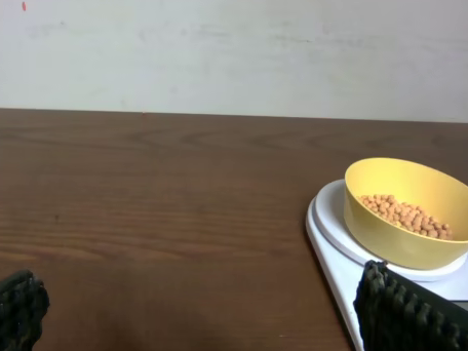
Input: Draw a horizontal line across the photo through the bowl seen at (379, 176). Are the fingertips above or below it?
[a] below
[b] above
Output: a
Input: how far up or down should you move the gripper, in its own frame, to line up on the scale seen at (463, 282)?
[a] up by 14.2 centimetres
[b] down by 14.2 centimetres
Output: b
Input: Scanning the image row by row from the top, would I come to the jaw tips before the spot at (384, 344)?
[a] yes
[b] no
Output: a
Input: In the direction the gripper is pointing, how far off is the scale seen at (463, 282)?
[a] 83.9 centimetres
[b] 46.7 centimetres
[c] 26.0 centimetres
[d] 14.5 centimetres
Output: d
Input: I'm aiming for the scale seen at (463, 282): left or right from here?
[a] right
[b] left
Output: a
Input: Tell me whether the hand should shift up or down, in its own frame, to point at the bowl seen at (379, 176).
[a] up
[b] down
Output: b
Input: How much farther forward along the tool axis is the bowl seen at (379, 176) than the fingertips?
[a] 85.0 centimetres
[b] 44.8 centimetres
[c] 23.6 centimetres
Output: c
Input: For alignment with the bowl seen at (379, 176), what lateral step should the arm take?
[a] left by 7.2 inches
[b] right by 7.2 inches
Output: b
